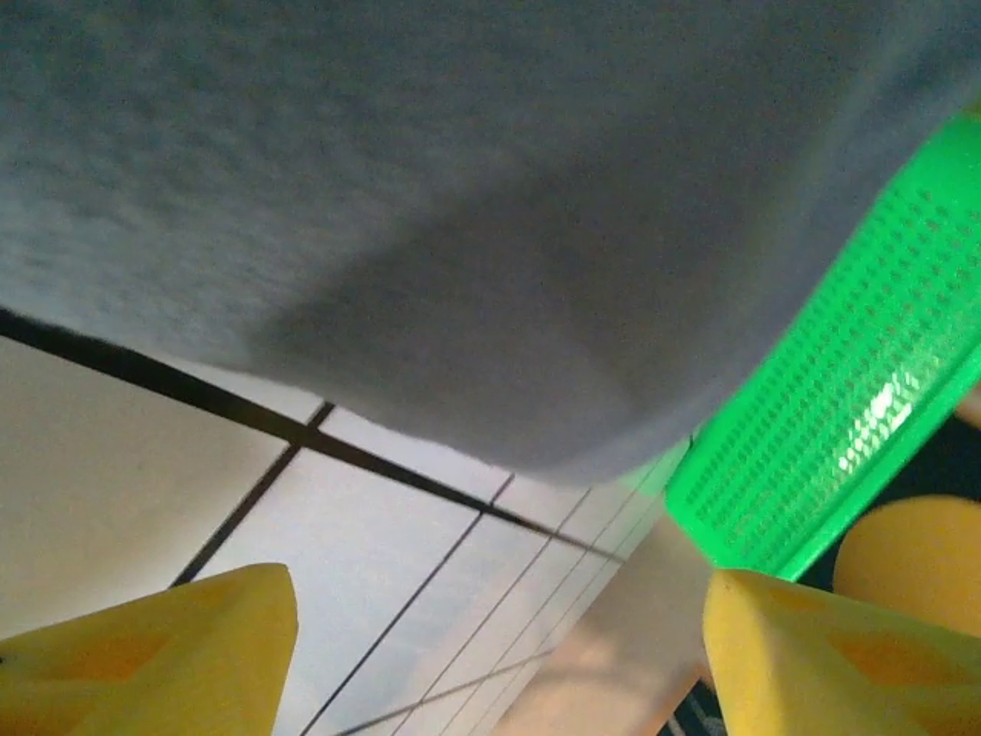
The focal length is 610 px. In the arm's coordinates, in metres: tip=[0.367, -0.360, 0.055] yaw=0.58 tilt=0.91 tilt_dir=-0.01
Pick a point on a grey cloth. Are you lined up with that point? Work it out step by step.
Grey cloth: pixel (434, 137)
Where the gripper would land if it went straight down: (333, 439)
Offset right in the image ≈ 0.025 m
Offset up in the image ≈ 0.052 m
Image right, in the arm's axes = (cos(yaw), sin(yaw)) = (cos(0.58), sin(0.58)) = (0.836, 0.548)
Image up, in the arm's axes = (-sin(yaw), cos(yaw)) = (-0.548, 0.836)
Move = offset right × image right + offset up × image up = 0.025 × (0.836, 0.548) + 0.052 × (-0.548, 0.836) = (-0.008, 0.057) m
New position = tip + move = (0.367, -0.360) + (-0.008, 0.057) = (0.359, -0.303) m
Distance to move = √((-0.008)² + 0.057²) = 0.058 m
Lined up (within 0.02 m)? 0.058 ≥ 0.02, so no
